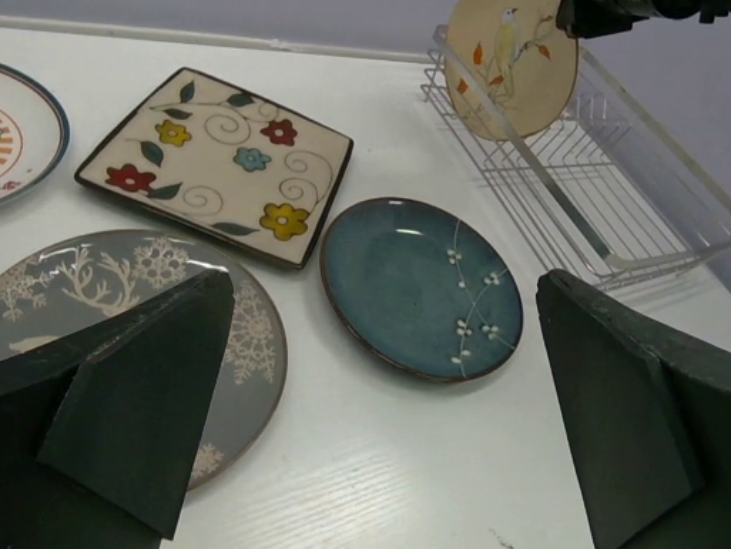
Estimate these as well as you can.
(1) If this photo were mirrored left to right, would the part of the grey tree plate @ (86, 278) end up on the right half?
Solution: yes
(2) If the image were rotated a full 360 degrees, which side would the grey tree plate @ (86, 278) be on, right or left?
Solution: left
